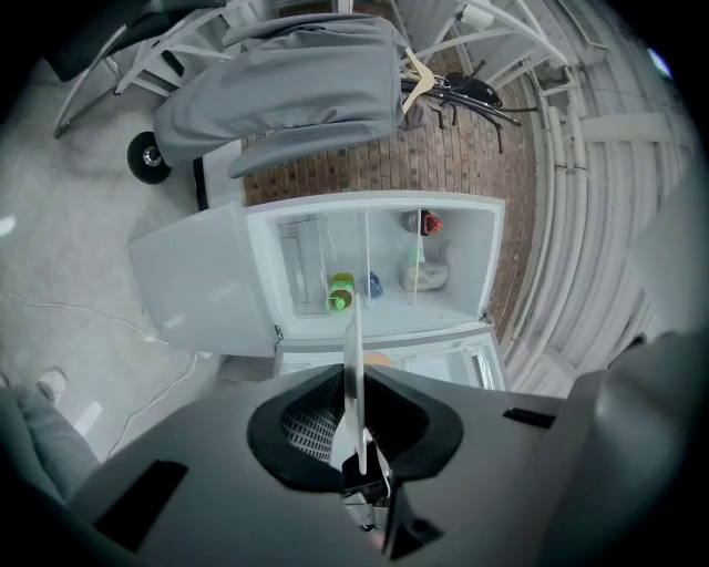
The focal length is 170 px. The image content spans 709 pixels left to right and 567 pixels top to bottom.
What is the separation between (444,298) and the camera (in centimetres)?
73.4

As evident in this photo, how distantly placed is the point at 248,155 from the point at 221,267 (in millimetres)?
386

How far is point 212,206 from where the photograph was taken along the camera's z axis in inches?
32.18

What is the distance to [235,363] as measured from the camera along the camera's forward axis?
930mm

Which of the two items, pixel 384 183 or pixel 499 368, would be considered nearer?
pixel 499 368

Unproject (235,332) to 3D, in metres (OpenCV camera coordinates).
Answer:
(-0.393, 0.164, 0.493)

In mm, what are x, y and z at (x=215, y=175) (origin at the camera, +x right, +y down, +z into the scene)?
(-828, -668, 747)

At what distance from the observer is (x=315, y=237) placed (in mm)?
560

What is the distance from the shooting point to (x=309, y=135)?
41.6 centimetres

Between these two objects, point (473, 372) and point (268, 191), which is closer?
point (473, 372)

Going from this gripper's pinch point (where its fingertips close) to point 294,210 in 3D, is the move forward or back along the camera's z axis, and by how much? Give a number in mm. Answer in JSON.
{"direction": "forward", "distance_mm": 310}

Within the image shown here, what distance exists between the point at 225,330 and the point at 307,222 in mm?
470

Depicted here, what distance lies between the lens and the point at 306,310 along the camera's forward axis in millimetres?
669

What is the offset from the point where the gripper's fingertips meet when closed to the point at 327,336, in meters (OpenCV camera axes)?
(-0.092, 0.130, 0.467)

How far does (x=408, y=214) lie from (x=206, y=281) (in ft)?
2.60

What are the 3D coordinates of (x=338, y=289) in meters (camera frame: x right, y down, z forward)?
(-0.051, 0.020, 0.662)

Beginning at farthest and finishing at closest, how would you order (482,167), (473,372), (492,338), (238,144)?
(482,167), (238,144), (492,338), (473,372)

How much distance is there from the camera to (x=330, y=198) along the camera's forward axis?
41.1 centimetres

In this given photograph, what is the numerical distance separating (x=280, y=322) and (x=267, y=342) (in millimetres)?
83

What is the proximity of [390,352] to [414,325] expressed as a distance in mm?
164

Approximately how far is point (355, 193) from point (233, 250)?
1.170ft

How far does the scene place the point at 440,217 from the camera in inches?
29.02

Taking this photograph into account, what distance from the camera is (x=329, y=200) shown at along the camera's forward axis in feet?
1.35

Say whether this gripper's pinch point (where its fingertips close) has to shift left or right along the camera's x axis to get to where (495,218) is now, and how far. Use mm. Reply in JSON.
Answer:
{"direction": "right", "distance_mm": 471}

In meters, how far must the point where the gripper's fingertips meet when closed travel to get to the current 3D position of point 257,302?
0.46

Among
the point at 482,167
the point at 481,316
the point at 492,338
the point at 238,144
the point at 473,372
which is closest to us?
the point at 473,372

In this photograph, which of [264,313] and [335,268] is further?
[335,268]
